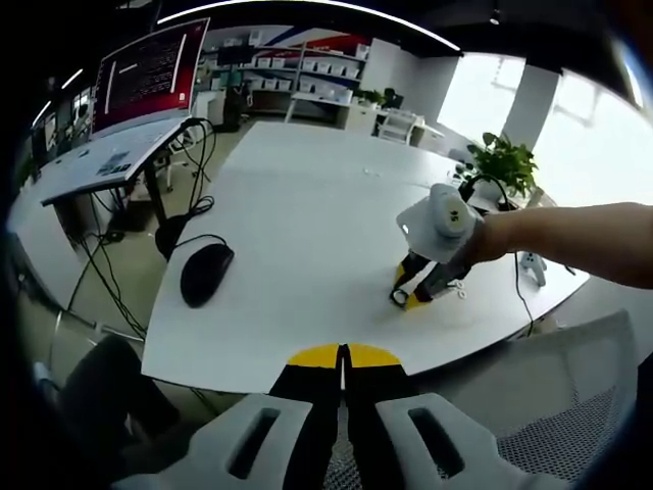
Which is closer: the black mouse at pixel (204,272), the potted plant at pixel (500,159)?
the black mouse
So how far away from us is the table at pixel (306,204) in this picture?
about 47.5cm
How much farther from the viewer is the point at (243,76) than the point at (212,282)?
about 354.8cm
